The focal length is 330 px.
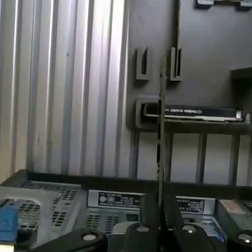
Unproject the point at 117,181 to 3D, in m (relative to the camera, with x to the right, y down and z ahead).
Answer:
(-0.010, 0.062, 0.367)

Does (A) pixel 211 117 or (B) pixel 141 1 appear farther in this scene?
(B) pixel 141 1

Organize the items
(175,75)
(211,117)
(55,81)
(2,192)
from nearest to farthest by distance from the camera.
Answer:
(2,192), (211,117), (175,75), (55,81)

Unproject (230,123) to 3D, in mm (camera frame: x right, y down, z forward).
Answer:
(95, -3, 295)

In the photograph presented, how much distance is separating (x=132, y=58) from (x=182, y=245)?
0.946 ft

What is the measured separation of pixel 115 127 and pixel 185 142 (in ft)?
0.274

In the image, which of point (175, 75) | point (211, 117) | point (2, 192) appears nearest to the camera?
point (2, 192)

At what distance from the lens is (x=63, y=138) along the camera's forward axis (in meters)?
0.374

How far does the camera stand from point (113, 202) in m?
0.368

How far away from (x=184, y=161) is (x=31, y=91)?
0.195 metres

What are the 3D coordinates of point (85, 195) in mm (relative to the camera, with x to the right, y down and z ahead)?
(-44, 75, 356)

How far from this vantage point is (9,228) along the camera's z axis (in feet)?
0.717

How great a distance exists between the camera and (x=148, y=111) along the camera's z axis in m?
0.317

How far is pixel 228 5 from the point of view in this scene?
354 mm

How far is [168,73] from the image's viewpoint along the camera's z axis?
14.03 inches

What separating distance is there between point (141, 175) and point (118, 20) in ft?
0.593

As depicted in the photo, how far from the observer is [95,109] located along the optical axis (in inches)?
14.64

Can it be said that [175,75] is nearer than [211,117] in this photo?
No

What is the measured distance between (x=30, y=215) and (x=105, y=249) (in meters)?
0.194

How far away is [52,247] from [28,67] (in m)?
0.301

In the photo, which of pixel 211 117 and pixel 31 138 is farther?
pixel 31 138

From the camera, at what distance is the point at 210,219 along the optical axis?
0.357 meters

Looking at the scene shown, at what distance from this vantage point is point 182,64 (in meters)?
0.361
